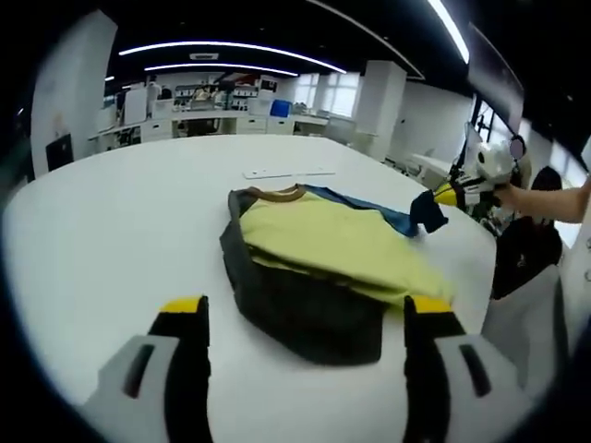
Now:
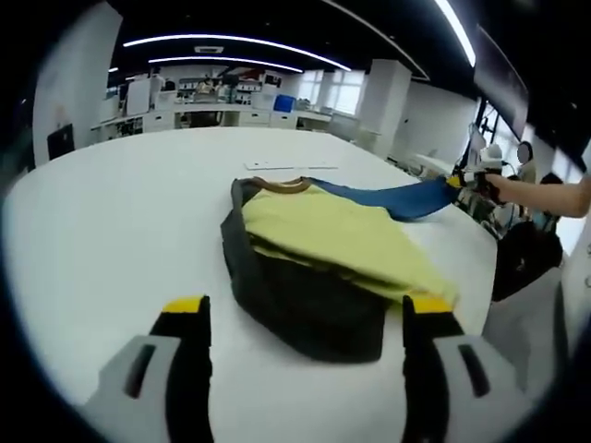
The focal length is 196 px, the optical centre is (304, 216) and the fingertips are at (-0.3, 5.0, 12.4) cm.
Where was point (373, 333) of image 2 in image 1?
[372, 336]
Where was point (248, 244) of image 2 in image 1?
[248, 255]
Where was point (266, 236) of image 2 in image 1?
[264, 247]
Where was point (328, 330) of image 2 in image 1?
[327, 335]
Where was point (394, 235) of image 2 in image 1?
[389, 239]
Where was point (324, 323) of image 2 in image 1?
[323, 328]
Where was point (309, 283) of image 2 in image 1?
[308, 291]
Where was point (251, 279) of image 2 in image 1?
[253, 289]
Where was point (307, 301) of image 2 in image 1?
[306, 308]
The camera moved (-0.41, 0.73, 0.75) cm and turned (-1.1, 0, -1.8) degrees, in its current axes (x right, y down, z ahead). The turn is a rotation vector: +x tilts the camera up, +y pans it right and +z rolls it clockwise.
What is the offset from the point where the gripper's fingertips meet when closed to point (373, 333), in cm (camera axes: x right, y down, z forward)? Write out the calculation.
In image 1: (372, 336)
Lens distortion: too large to triangulate
Depth by eye ≈ 16.6 cm
Right of the camera ≈ 7.1 cm
Down from the camera ≈ 12.1 cm
From the fingertips = (right, down, depth) - fingertips = (7.1, 12.1, 16.6) - (-0.3, 5.0, 12.4) = (7.4, 7.1, 4.2) cm
Between the fingers? no
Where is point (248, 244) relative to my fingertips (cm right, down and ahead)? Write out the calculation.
In image 1: (248, 255)
Lens distortion: small
Without the rotation = (248, 255) rotated by (1.1, 0, 1.8) degrees = (247, 249)
Parallax in y = 249 - 244 = 5 px, too small to triangulate
Depth by eye ≈ 19.7 cm
Right of the camera ≈ -5.8 cm
Down from the camera ≈ 2.9 cm
From the fingertips = (right, down, depth) - fingertips = (-5.8, 2.9, 19.7) - (-0.3, 5.0, 12.4) = (-5.5, -2.1, 7.3) cm
Between the fingers? no
